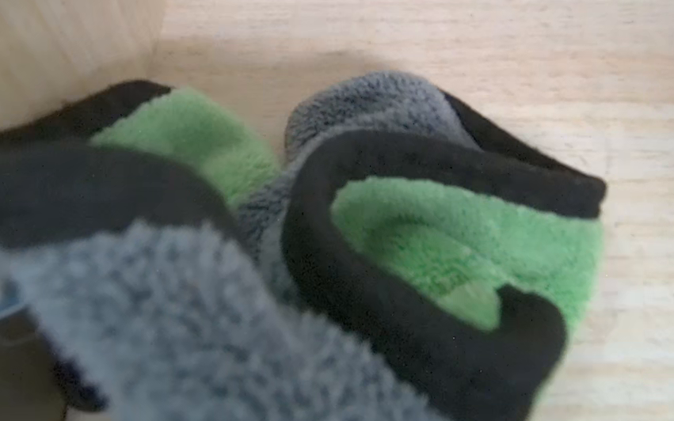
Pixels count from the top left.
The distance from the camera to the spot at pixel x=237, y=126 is 119mm.
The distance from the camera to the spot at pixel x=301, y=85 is 154mm.
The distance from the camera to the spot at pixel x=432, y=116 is 118mm.
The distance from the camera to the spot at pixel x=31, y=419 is 107mm.
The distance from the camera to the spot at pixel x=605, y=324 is 129mm.
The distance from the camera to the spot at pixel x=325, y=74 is 155mm.
